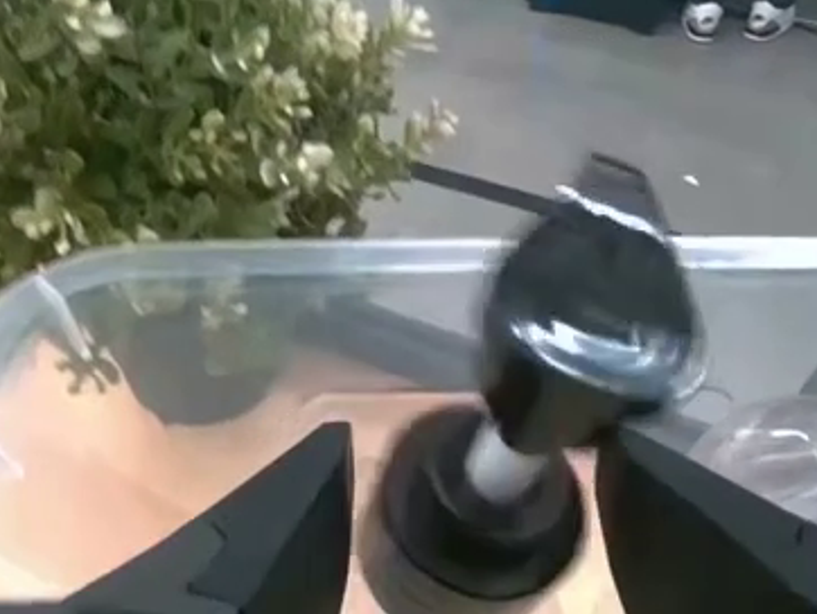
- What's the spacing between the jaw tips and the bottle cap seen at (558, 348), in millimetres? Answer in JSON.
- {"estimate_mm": 25}
